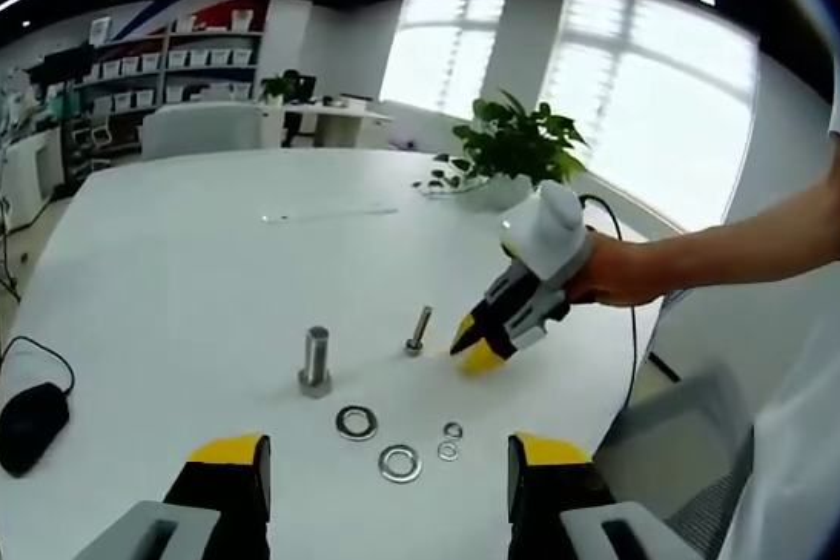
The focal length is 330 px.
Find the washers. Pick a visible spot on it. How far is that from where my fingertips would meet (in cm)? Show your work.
Where the fingertips would meet: at (392, 448), depth ≈ 11.6 cm
Washers: at (355, 424), depth ≈ 27.2 cm
Ahead = object depth - fingertip depth = 27.2 - 11.6 = 15.6 cm
Right of the fingertips ≈ -2.8 cm
Down from the fingertips ≈ 5.5 cm
Straight-line distance = √(ahead² + right² + down²) = √(15.6² + (-2.8)² + 5.5²) = 16.8 cm
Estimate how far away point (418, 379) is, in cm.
33.0
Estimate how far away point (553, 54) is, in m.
1.84
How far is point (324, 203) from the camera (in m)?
0.67
